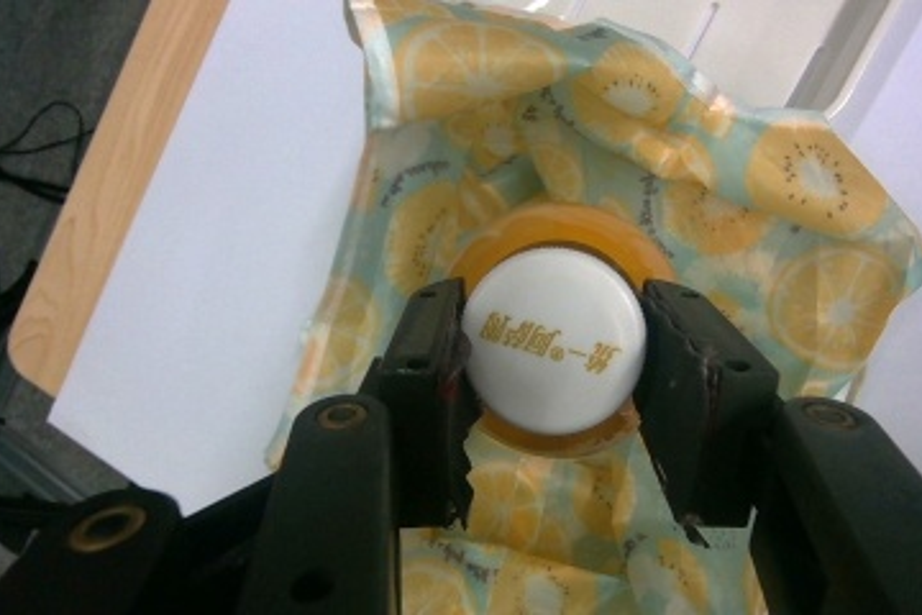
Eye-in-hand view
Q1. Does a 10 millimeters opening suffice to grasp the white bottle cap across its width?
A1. no

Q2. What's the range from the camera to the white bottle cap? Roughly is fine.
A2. 94 millimeters

